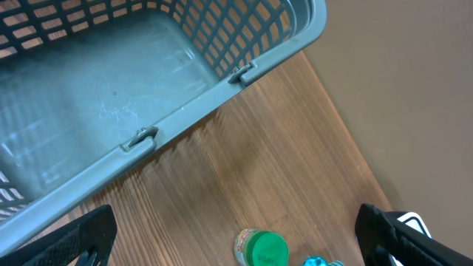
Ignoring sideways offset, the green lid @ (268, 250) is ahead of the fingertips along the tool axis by 18.6 centimetres.
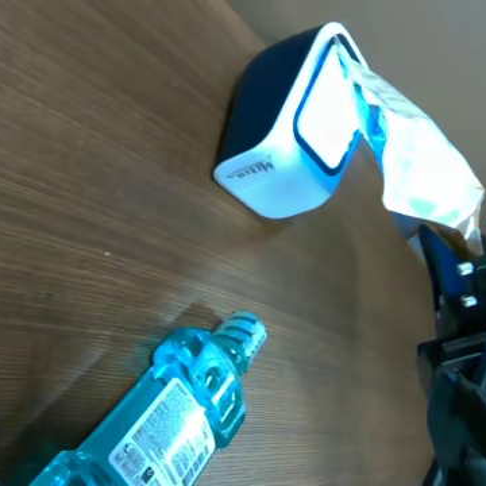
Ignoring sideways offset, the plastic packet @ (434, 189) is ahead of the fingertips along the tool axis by 12.1 centimetres.
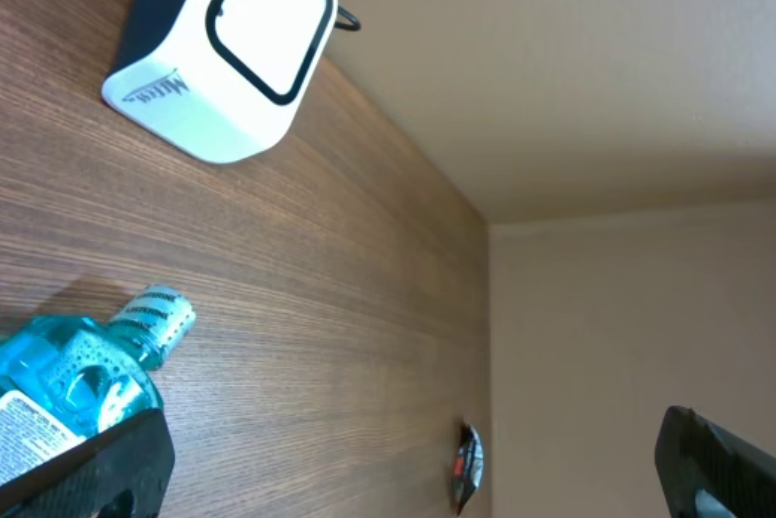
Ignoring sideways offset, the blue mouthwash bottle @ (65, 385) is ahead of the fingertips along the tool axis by 8.0 centimetres.
